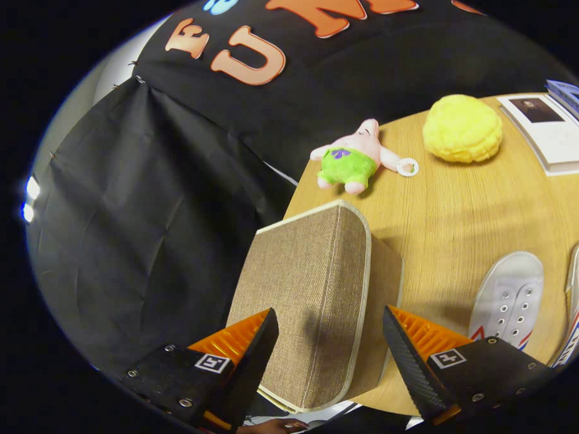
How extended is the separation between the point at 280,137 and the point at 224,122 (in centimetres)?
31.2

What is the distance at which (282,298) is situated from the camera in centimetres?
21.0

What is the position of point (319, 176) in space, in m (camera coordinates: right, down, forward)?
(0.075, -0.121, 0.533)

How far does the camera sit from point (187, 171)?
2.918 ft

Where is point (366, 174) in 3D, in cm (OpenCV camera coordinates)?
(17.3, -11.2, 44.5)

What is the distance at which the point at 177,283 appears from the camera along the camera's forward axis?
0.83 metres

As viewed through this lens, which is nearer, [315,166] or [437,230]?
[437,230]

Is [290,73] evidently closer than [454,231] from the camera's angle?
No

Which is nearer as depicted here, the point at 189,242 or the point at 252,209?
the point at 189,242

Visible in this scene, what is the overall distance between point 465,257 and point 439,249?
5.1cm

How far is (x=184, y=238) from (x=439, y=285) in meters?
0.95

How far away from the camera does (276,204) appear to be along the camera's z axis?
3.736 feet

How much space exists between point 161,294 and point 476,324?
3.512ft

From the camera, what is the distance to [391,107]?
0.56 meters

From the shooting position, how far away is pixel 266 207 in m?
1.11

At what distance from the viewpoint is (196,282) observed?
0.88 m

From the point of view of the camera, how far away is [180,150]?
868mm

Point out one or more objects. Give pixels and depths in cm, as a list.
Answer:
- table [476,197]: 25.0 cm
